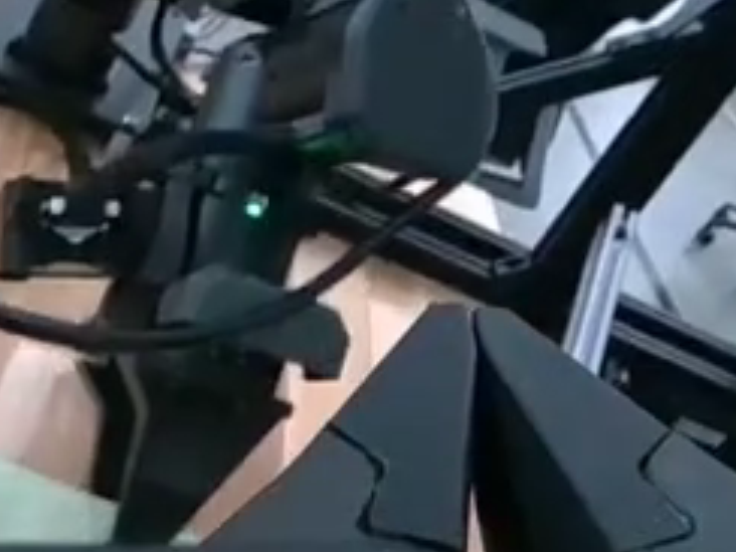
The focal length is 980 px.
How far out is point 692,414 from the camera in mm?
785

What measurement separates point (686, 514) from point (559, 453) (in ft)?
0.04

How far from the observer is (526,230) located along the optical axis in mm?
792

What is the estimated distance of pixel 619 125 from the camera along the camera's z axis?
0.71 meters

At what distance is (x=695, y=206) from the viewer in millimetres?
4514

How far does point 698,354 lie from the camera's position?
0.79m

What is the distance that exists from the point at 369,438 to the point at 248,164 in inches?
10.83

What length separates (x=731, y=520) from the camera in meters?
0.06

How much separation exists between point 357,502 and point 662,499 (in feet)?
0.07

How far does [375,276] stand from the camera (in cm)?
67.5

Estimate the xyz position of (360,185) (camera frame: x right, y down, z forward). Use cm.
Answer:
(-0.5, -6.6, 70.0)

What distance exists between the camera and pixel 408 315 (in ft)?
2.15

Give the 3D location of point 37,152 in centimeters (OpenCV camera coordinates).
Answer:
(-19.7, -7.5, 58.5)

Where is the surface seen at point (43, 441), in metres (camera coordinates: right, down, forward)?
(-0.137, 0.069, 0.424)

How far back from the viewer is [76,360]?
469 mm

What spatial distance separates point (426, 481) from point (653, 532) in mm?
15

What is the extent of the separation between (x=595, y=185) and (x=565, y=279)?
0.07 metres
